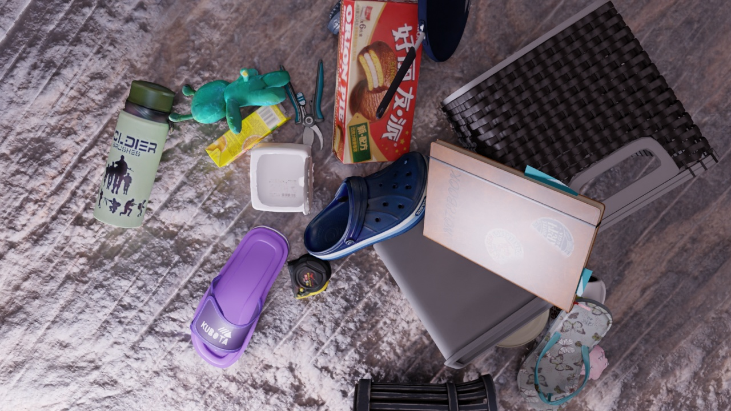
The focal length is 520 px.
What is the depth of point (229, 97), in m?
0.774
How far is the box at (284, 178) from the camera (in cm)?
81.6
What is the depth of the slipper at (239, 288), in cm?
87.8
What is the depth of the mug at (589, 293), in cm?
88.8
